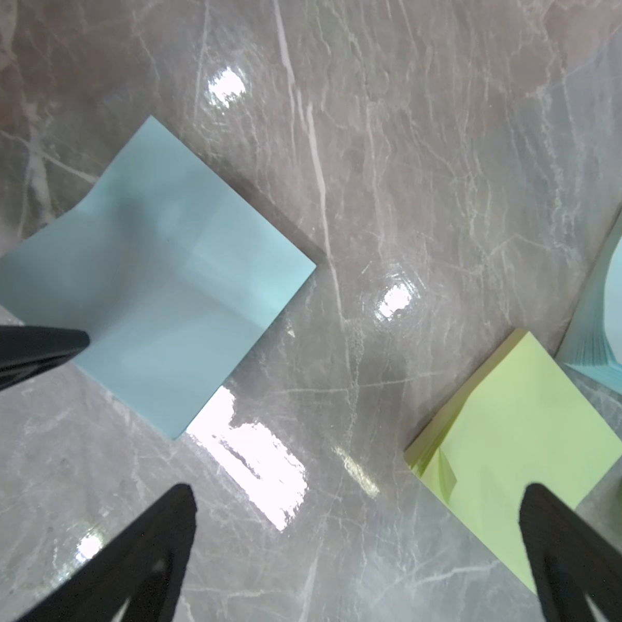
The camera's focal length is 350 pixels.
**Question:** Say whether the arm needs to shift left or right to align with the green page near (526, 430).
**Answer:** Right, as far as I can tell.

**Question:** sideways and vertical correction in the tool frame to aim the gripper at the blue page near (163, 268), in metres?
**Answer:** The alignment correction needed for the blue page near (163, 268) in the gripper's own frame is 0.073 metres left and 0.041 metres up.

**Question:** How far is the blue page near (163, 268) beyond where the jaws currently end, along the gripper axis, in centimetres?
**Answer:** Estimated 5.6 centimetres.

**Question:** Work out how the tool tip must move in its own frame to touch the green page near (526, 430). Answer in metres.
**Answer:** Move 0.074 metres right, 0.029 metres down and 0.053 metres forward.

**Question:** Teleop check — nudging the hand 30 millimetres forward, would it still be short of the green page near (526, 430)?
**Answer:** yes

